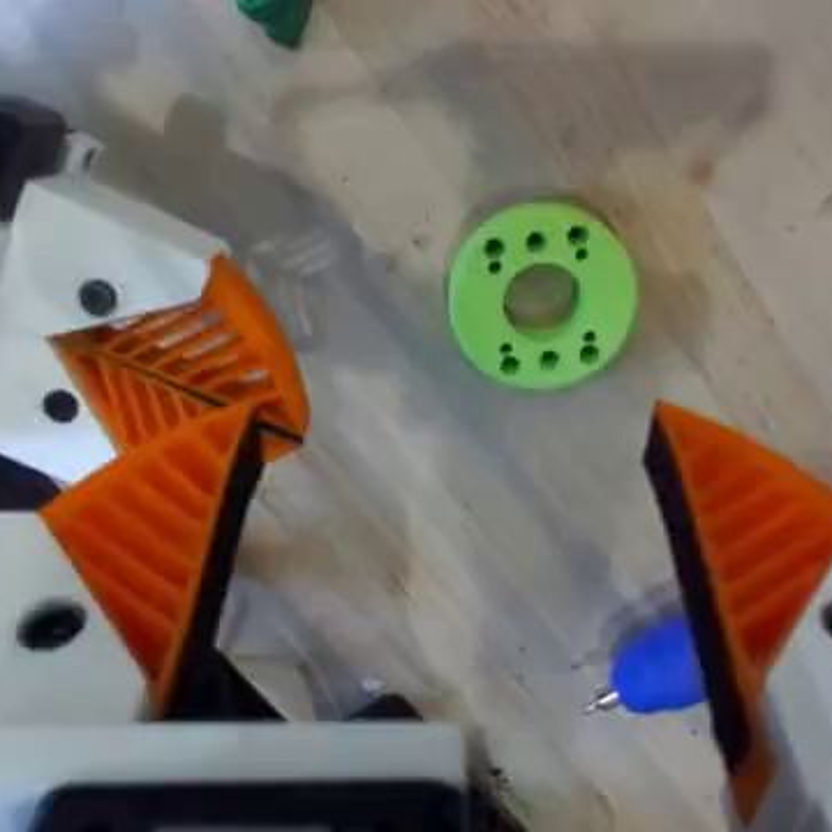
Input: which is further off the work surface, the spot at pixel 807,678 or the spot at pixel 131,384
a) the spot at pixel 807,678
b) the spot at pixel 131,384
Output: a) the spot at pixel 807,678
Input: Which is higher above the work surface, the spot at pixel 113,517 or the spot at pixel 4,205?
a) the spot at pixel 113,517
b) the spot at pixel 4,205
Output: a) the spot at pixel 113,517
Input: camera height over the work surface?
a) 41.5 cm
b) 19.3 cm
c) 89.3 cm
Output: a) 41.5 cm
